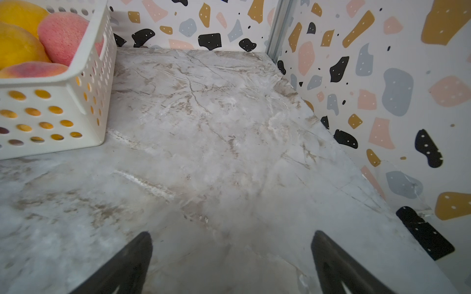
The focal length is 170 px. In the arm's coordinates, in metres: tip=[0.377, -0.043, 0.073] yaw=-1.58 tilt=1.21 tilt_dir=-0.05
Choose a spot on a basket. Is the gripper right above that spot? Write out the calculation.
Basket: at (51, 115)
Going straight down, the gripper lands at: (223, 261)
Gap right in the picture ≈ -0.157 m
Gap up in the picture ≈ 0.084 m
Picture right, in the arm's axes = (cos(yaw), sin(yaw)) = (cos(-1.58), sin(-1.58)) = (-0.009, -1.000)
Picture up, in the arm's axes = (-sin(yaw), cos(yaw)) = (1.000, -0.009)
Move = gap right × picture right + gap up × picture up = -0.157 × (-0.009, -1.000) + 0.084 × (1.000, -0.009) = (0.085, 0.156) m
New position = tip + move = (0.377, -0.043) + (0.085, 0.156) = (0.462, 0.113) m
Length of the move = √(0.085² + 0.156²) = 0.178 m
Lined up (within 0.02 m)? 0.178 ≥ 0.02, so no
